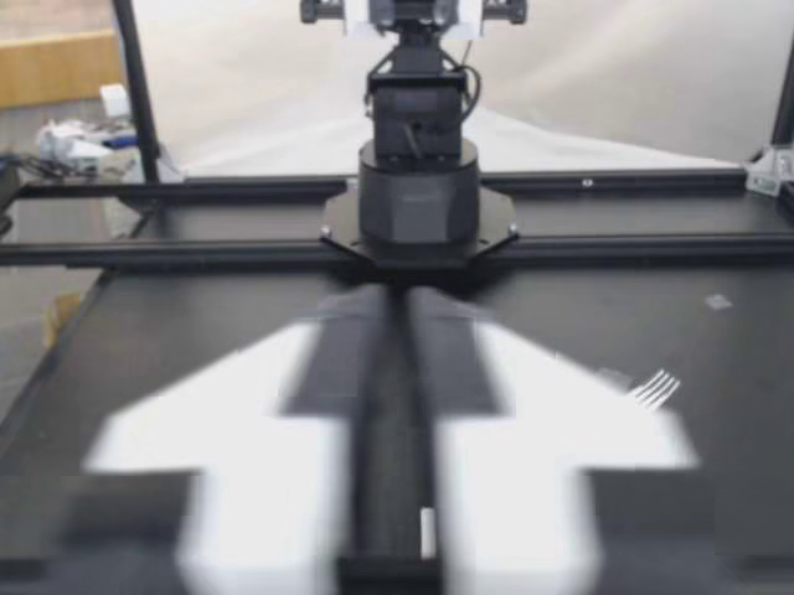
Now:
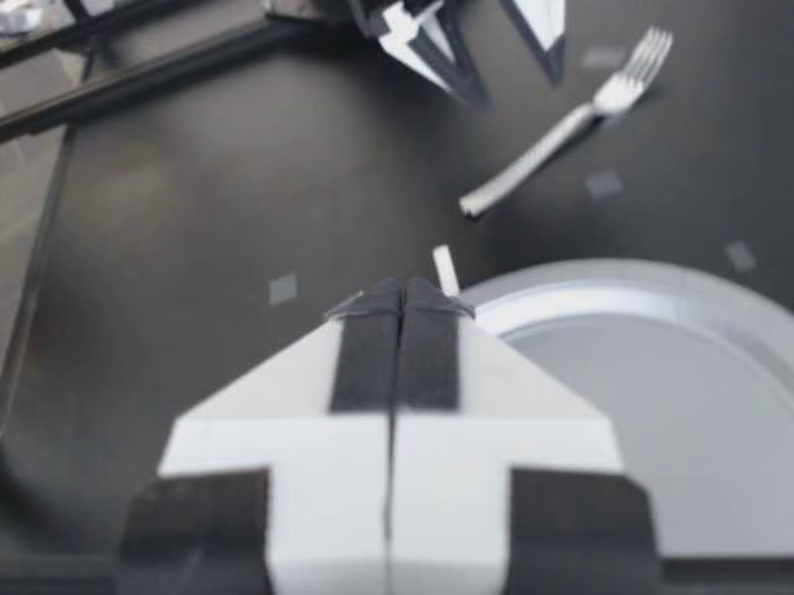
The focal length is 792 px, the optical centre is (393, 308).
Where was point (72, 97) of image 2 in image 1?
[116, 248]
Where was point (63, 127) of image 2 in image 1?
[99, 271]
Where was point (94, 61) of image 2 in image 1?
[147, 223]
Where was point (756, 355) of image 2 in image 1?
out of view
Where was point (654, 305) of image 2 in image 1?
out of view
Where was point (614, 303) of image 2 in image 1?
out of view
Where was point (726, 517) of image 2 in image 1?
out of view
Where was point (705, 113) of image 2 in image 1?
[692, 458]
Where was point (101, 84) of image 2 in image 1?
[148, 246]
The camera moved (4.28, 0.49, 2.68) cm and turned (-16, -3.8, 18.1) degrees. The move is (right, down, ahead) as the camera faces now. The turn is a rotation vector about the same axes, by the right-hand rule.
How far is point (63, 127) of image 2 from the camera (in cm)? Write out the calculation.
In image 1: (99, 271)
Lens distortion: small
With the camera's turn undone = (99, 271) rotated by (16, 3.8, -18.1) degrees = (115, 137)
Disparity in x = 115 − 63 = 52 px
Pixels from centre = 115 − 393 = -278 px
Depth = (focal length × move right − pixels from centre × move ahead) / disparity = (792 × 4.28 − (-278) × 2.68) / 52 = (3389.76 − (-745.04)) / 52 = 4134.8 / 52 = 79.5 cm
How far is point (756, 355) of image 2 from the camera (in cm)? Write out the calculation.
In image 1: out of view, so can't triangulate
Depth by eye ≈ 38.4 cm
